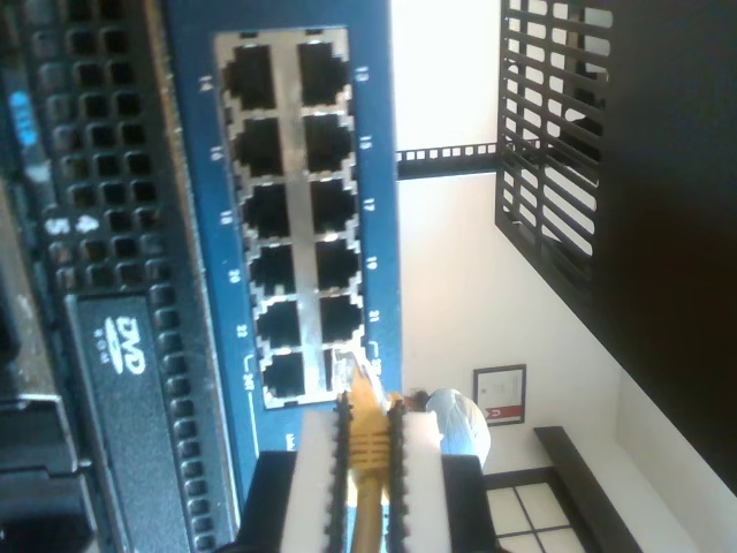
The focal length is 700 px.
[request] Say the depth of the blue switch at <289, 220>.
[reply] Approximately 15.6 cm.
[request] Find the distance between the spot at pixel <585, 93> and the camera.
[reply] Approximately 40.9 cm.
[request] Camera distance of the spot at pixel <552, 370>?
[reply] Approximately 354.8 cm.
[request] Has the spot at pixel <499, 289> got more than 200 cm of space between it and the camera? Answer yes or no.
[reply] Yes.
